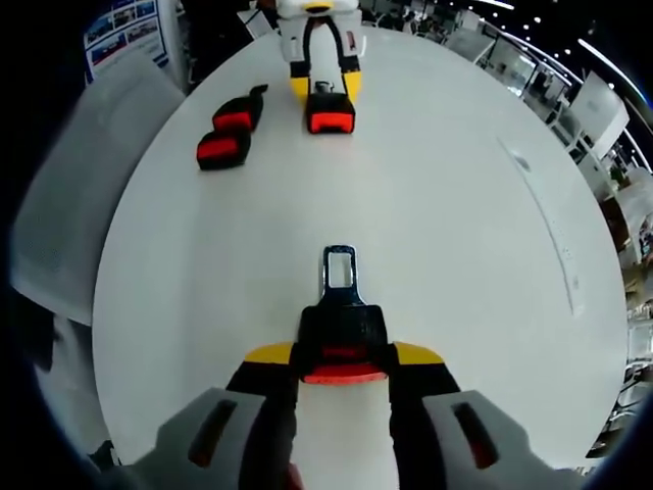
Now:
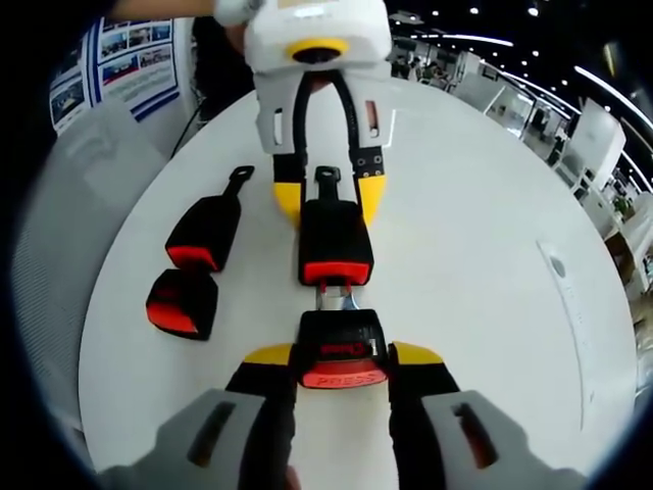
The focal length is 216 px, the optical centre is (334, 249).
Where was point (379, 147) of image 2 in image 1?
[355, 56]
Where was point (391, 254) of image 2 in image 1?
[370, 122]
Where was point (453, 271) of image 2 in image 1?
[418, 135]
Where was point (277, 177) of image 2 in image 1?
[292, 75]
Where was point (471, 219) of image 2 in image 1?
[436, 115]
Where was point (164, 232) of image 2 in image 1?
[199, 128]
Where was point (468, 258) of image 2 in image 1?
[431, 132]
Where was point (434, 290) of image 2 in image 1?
[402, 141]
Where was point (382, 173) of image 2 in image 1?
[358, 70]
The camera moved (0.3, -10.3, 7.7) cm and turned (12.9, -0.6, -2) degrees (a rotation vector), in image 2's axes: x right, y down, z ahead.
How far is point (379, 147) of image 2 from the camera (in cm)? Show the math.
In image 1: (355, 56)
Lens distortion: too large to triangulate
Estimated depth ≈ 14.1 cm
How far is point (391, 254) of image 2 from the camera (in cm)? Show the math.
In image 1: (370, 122)
Lens distortion: too large to triangulate
Estimated depth ≈ 17.9 cm
